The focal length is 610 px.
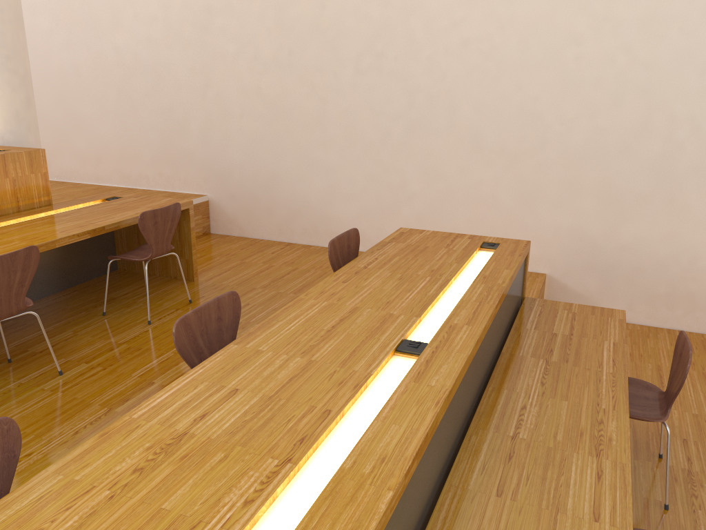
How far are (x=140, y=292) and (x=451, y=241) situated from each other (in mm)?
2273

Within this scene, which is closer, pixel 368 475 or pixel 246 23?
pixel 368 475

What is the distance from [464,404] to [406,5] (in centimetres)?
358

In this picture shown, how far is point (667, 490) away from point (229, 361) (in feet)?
6.54

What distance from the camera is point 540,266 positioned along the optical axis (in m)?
4.82

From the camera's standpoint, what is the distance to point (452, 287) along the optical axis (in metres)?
2.69

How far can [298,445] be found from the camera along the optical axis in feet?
4.88

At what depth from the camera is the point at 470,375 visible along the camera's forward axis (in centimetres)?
213

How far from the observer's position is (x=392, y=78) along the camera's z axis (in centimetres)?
487

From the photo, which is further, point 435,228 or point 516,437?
point 435,228

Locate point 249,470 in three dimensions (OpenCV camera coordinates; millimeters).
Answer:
(-236, 467, 1389)

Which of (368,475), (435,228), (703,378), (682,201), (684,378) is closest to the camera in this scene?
(368,475)

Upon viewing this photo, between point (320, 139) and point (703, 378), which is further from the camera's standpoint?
point (320, 139)

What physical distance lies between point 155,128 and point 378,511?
17.5 feet

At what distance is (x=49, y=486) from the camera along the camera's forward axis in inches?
52.4

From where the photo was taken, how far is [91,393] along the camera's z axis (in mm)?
2934

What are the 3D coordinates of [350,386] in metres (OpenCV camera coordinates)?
(-0.01, 0.35, 1.78)

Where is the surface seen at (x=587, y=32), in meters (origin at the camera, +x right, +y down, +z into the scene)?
(1.63, -1.62, 4.26)

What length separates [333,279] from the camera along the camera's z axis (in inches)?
107

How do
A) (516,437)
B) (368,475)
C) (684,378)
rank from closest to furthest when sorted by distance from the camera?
(368,475)
(516,437)
(684,378)

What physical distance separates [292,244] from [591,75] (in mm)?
2811

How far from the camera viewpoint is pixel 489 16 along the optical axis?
14.7 feet

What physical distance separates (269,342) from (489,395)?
2.95ft
